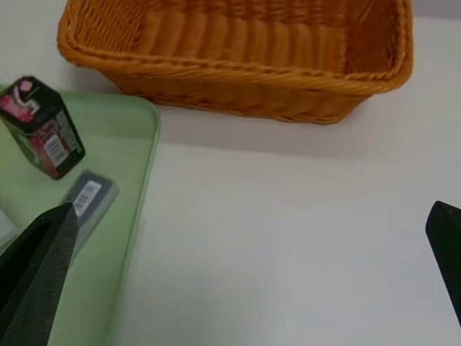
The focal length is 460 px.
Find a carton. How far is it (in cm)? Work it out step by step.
Pixel: (40, 124)
Edge pixels: (14, 82), (71, 169)
Apparent size = √((71 - 14)² + (169 - 82)²) = 104 px
True size ≈ 8.4 cm
Distance = focal length × true size / apparent size = 460 × 8.4 / 104 = 37.2 cm
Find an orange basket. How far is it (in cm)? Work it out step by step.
Pixel: (236, 85)
Edge pixels: (59, 52), (413, 52)
Apparent size = 413 - 59 = 354 px
True size ≈ 28.7 cm
Distance = focal length × true size / apparent size = 460 × 28.7 / 354 = 37.3 cm
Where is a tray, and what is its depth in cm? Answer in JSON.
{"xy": [109, 276], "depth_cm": 37.6}
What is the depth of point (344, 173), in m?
0.42
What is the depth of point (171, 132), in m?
0.44
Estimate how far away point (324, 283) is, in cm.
37.3
